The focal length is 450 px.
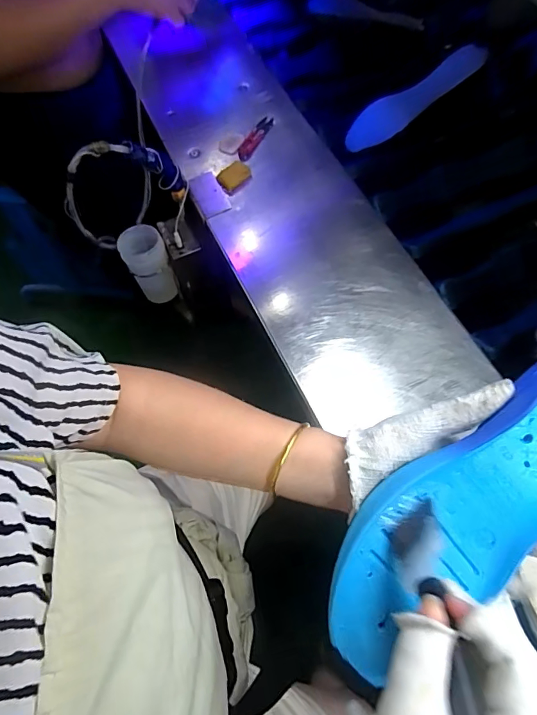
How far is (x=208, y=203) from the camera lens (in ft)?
2.33

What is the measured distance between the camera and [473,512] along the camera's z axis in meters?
0.30

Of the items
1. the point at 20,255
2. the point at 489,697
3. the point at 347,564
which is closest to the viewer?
the point at 489,697

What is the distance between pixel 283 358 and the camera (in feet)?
1.93

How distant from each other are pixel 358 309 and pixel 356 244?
11.4 centimetres

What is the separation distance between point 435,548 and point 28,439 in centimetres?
24.8

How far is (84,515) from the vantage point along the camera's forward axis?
0.721ft

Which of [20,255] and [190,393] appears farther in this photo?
[20,255]

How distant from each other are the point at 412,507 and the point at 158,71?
2.857 ft

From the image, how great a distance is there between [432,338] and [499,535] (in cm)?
33.6

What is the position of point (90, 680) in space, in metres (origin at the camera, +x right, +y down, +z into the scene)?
(-0.076, 0.138, 0.187)

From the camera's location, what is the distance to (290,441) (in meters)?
0.33

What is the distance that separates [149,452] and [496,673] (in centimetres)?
25.3

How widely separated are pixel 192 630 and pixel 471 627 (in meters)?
0.15

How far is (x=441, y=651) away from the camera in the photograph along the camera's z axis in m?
0.21

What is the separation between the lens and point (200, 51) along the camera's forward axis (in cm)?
84.8

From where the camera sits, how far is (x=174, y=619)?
0.782ft

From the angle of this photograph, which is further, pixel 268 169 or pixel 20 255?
pixel 20 255

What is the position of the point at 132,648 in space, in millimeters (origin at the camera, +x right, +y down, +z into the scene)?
(-64, 137, 207)

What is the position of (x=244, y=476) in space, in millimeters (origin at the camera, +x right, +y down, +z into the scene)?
(-18, 92, 341)

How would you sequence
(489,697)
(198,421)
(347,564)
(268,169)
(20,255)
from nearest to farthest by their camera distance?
(489,697) → (347,564) → (198,421) → (268,169) → (20,255)

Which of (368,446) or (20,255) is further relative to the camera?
(20,255)

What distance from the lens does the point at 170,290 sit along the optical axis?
0.81 m
